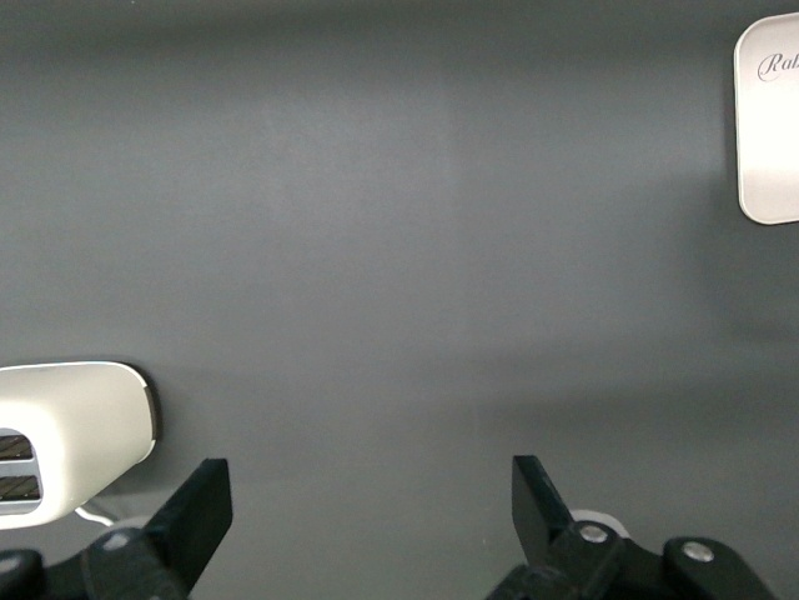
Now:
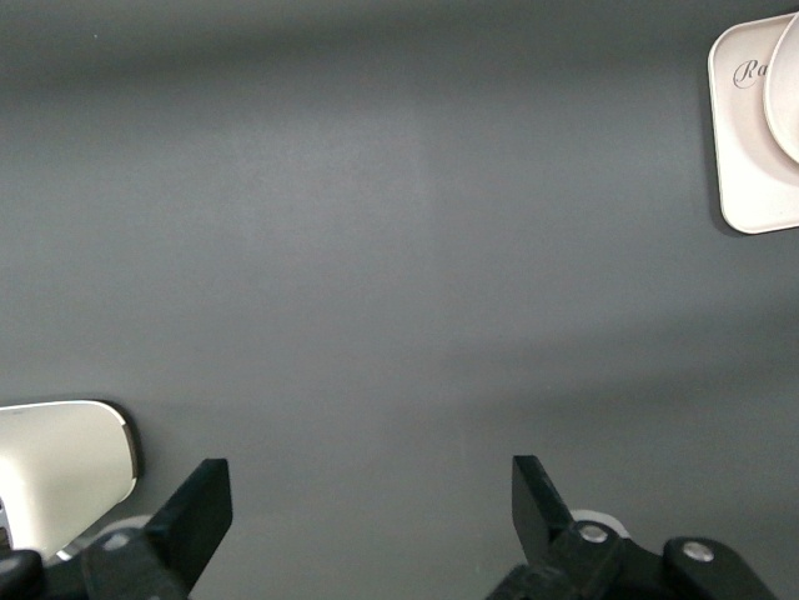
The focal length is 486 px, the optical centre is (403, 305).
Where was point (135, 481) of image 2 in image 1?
[154, 443]
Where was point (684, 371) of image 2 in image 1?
[695, 357]
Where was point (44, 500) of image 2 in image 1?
[73, 451]
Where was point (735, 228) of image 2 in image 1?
[753, 219]
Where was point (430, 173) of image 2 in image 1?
[456, 152]
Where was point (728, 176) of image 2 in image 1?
[748, 168]
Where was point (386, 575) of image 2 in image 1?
[394, 545]
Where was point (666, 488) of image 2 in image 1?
[671, 470]
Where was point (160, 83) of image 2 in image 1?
[195, 51]
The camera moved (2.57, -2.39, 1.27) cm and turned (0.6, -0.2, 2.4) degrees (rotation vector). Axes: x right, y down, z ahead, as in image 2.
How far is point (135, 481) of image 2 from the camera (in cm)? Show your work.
In image 1: (154, 443)
Lens distortion: small
Without the rotation = (154, 443) rotated by (-0.6, 0.2, -2.4) degrees = (161, 459)
Disparity in x = 161 − 135 = 26 px
Pixels from centre = 161 − 403 = -242 px
Depth = (focal length × move right − pixels from centre × move ahead) ÷ disparity = (486 × 2.57 − (-242) × 1.27) ÷ 26 = (1249.02 − (-307.34)) ÷ 26 = 1556.36 ÷ 26 = 59.9 cm
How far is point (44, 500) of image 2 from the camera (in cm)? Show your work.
In image 1: (73, 451)
Lens distortion: small
Without the rotation = (73, 451) rotated by (-0.6, 0.2, -2.4) degrees = (81, 470)
Disparity in x = 81 − 44 = 37 px
Pixels from centre = 81 − 403 = -322 px
Depth = (focal length × move right − pixels from centre × move ahead) ÷ disparity = (486 × 2.57 − (-322) × 1.27) ÷ 37 = (1249.02 − (-408.94)) ÷ 37 = 1657.96 ÷ 37 = 44.8 cm
